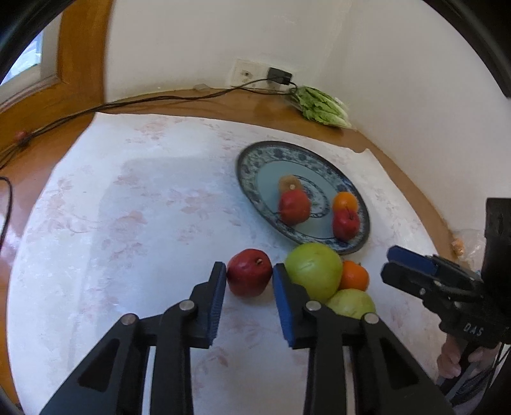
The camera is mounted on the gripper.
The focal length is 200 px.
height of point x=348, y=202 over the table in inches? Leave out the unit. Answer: 1.2
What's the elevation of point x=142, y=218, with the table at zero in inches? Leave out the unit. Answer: 0.0
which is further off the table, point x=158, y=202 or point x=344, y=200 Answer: point x=344, y=200
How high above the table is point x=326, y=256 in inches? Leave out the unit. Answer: 1.6
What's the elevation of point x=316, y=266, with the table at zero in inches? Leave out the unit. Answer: 1.5
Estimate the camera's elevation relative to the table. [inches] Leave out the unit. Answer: 5.3
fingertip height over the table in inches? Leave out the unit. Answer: 0.7
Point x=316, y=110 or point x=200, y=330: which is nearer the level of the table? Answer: point x=316, y=110
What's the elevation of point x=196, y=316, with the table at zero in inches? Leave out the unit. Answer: 1.9
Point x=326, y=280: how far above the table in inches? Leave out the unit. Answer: 1.4
